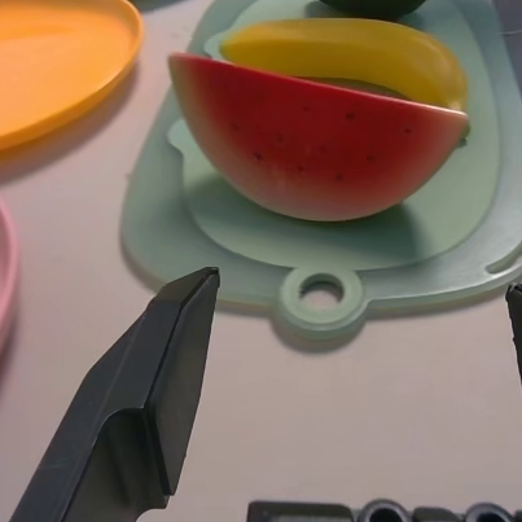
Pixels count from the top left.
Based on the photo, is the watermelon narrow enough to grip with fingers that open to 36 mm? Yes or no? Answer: no
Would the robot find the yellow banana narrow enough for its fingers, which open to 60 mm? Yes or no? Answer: yes
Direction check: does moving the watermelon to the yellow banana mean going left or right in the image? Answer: right
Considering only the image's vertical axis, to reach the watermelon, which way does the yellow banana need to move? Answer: down
